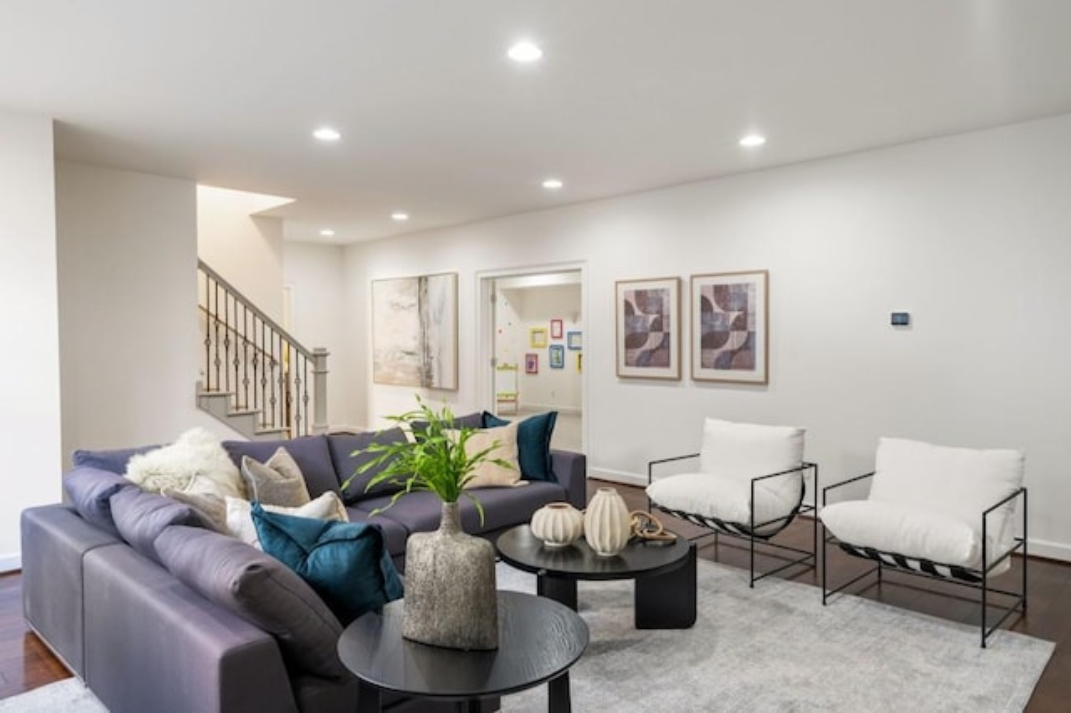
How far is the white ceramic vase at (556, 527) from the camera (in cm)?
311.7
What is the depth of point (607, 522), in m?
3.006
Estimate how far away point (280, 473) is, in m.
3.275
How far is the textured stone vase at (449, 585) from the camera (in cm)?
174.5
